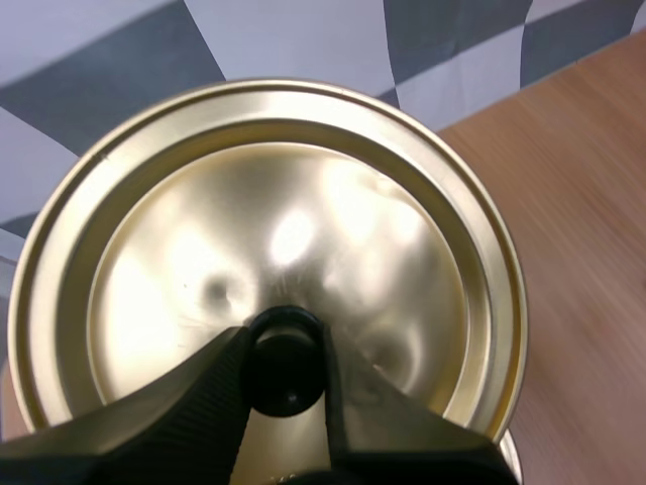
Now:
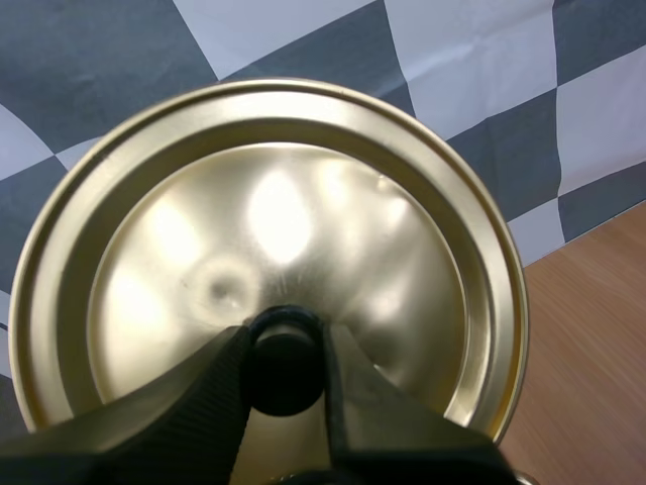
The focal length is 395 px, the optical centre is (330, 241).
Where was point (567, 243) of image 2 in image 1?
[523, 88]
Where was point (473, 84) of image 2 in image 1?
out of view
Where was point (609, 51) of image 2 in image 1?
out of view
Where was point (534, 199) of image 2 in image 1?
[498, 24]
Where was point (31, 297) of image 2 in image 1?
moved
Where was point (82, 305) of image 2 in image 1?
moved
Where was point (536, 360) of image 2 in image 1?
hidden
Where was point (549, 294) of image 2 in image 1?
[495, 146]
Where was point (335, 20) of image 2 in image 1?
out of view
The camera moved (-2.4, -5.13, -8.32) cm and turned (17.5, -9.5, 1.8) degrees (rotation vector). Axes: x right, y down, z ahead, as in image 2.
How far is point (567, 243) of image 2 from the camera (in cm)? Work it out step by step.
Match in image 1: (523, 88)
Lens distortion: small
Without the rotation = (523, 88) rotated by (-17.5, 9.5, -1.8) degrees = (591, 201)
Parallax in y = 201 - 243 = -42 px
Pixels from centre = 201 - 241 = -40 px
Depth = (focal length × move down - pixels from centre × move ahead) / parallax = (395 × (-5.13) - (-40) × (-8.32)) / (-42) = (-2026.35 - 332.8) / (-42) = -2359.15 / (-42) = 56.2 cm
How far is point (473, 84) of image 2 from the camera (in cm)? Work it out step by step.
Match in image 1: out of view, so can't triangulate
Depth ≈ 39.9 cm
